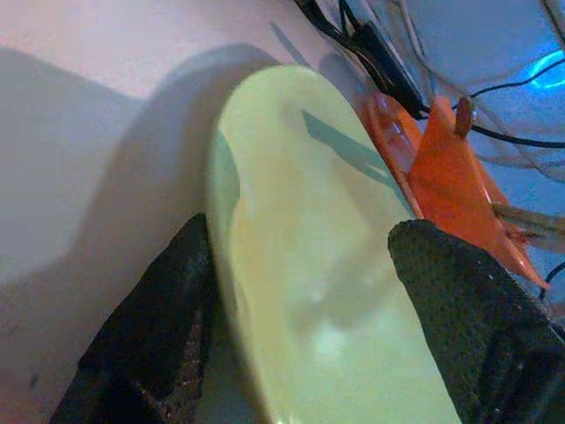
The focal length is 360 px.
(1) How far does the surface at [455, 59] lie from the point of view of this shot, in centimeters? Roughly is fine. Reply in plain English.
Solution: From where the picture was taken, the surface at [455, 59] is about 48 centimeters away.
(2) How far does the surface at [472, 400] lie from the point of view of this shot, in centimeters? Roughly is fine. Reply in plain English.
Solution: From where the picture was taken, the surface at [472, 400] is about 7 centimeters away.
(3) How far does the surface at [322, 165] lie from the point of view of this shot, in centimeters? Roughly is fine. Reply in plain English.
Solution: From where the picture was taken, the surface at [322, 165] is about 19 centimeters away.
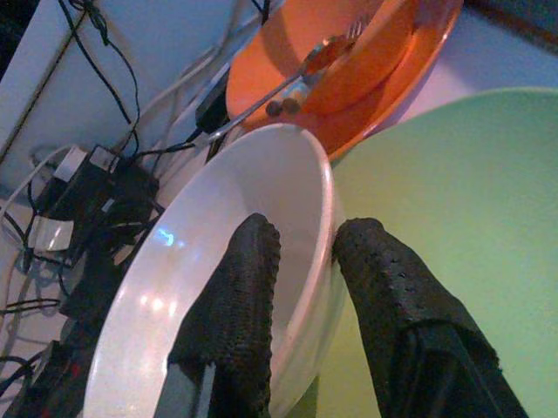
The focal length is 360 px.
(4) How far does the surface at [432, 142] lie from the point of view of this shot, in centimeters? Roughly is fine. Reply in plain English.
Solution: From where the picture was taken, the surface at [432, 142] is about 18 centimeters away.
(5) How far does the surface at [297, 328] lie from the point of view of this shot, in centimeters? Roughly is fine. Reply in plain English.
Solution: From where the picture was taken, the surface at [297, 328] is about 9 centimeters away.
(6) How far does the surface at [377, 341] lie from the point of view of this shot, in centimeters? Roughly is fine. Reply in plain English.
Solution: From where the picture was taken, the surface at [377, 341] is about 7 centimeters away.
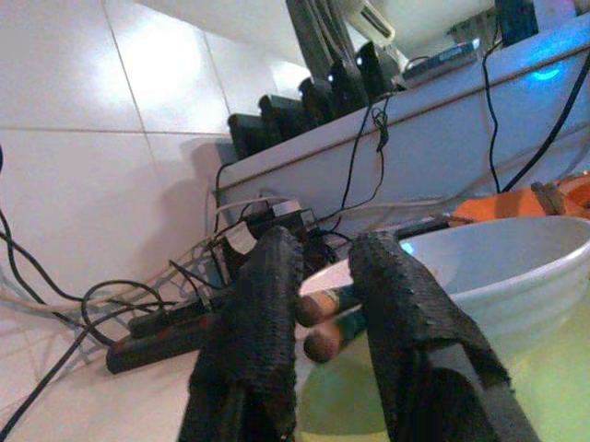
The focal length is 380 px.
(7) How far does the surface at [469, 176] lie from the point of view of this shot, in centimeters? Roughly is fine. Reply in plain English.
Solution: From where the picture was taken, the surface at [469, 176] is about 56 centimeters away.
(8) How far does the surface at [52, 343] lie from the point of view of this shot, in centimeters? Roughly is fine. Reply in plain English.
Solution: From where the picture was taken, the surface at [52, 343] is about 47 centimeters away.
(9) How far does the surface at [501, 298] lie from the point of view of this shot, in centimeters? Roughly is fine. Reply in plain English.
Solution: From where the picture was taken, the surface at [501, 298] is about 14 centimeters away.
